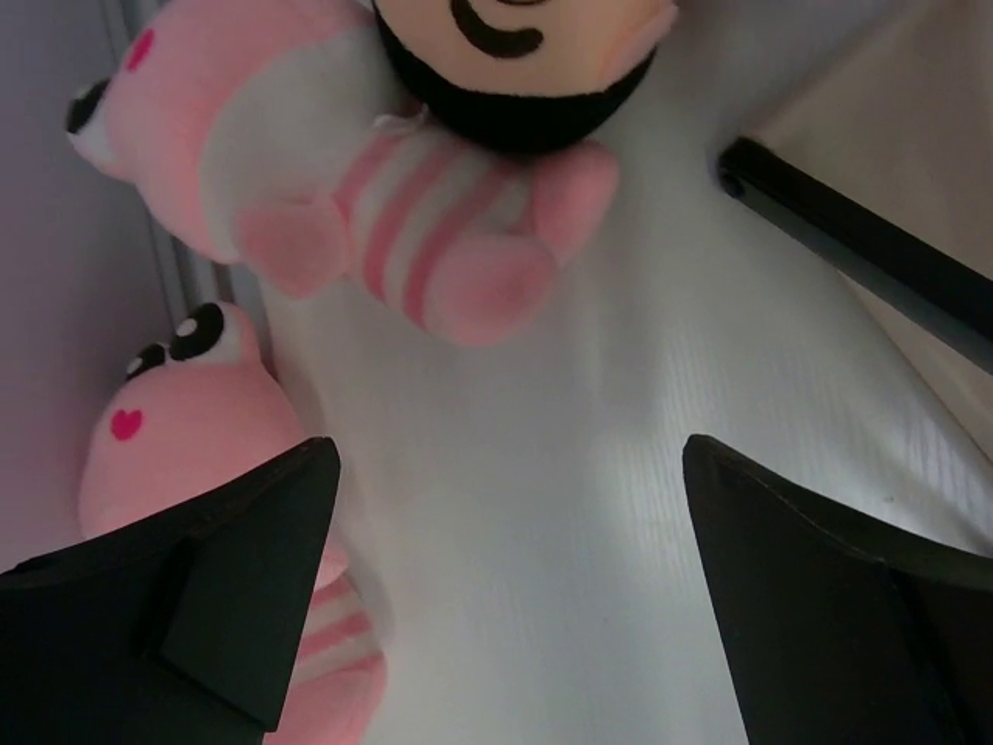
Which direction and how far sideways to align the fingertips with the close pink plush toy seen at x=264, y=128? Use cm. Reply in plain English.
Taken left-right from the claw, the close pink plush toy seen at x=264, y=128 is located 8.2 cm to the left.
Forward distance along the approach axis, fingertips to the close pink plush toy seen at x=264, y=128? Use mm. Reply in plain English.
The close pink plush toy seen at x=264, y=128 lies ahead of the gripper tips, along the gripper axis, by 109 mm.
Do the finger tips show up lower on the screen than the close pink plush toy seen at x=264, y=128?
Yes.
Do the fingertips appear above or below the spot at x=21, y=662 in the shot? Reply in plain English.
The fingertips appear above the spot at x=21, y=662 in the shot.
